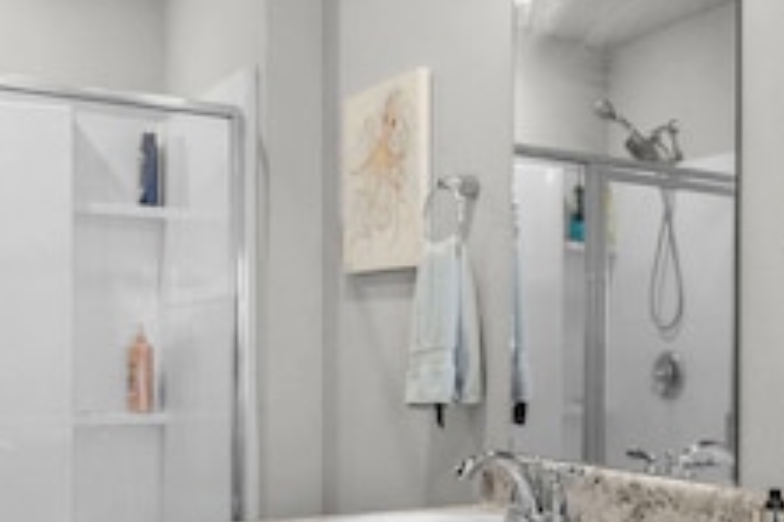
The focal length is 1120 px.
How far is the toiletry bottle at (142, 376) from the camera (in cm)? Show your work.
Edge pixels: (141, 327), (141, 414)
Real size ≈ 22.5 cm
Size in pixels = 414 - 327 = 87 px
Distance = focal length · real size / size in pixels = 1120 · 22.5 / 87 = 289.7 cm
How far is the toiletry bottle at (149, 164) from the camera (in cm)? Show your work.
Edge pixels: (151, 130), (149, 207)
Real size ≈ 20.2 cm
Size in pixels = √((151 - 149)² + (207 - 130)²) = 77 px
Distance = focal length · real size / size in pixels = 1120 · 20.2 / 77 = 293.8 cm
